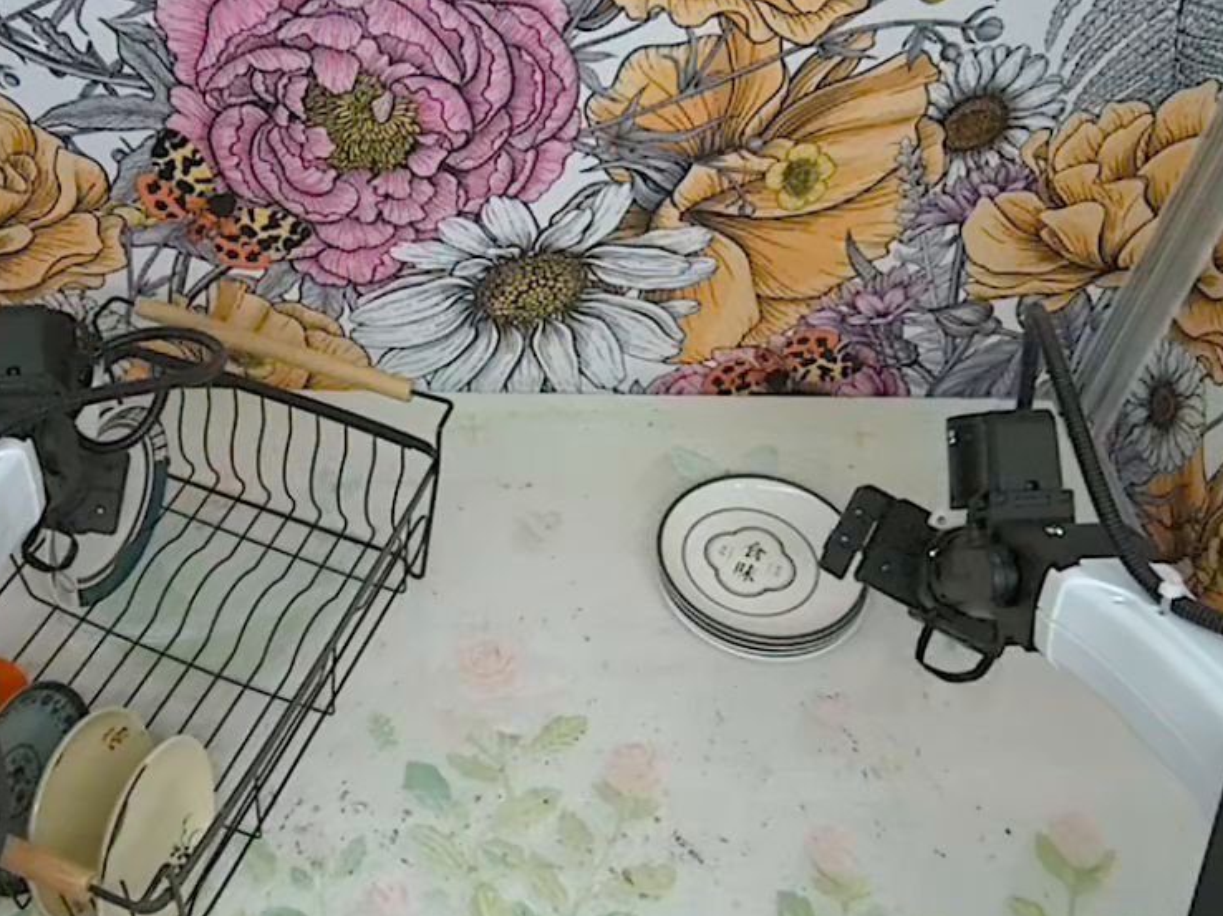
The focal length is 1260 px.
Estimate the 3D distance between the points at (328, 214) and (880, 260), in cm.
50.3
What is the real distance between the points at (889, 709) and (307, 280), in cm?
63.3
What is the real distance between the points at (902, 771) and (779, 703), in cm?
10.6
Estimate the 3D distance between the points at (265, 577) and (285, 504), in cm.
7.8
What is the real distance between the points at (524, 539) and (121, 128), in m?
0.49
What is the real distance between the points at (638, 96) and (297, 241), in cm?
32.3
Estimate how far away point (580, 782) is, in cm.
98.1
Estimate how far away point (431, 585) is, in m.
1.10
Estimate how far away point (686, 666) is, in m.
1.05
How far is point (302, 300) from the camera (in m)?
1.18
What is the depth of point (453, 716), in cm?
102.2
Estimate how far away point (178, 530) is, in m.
1.11
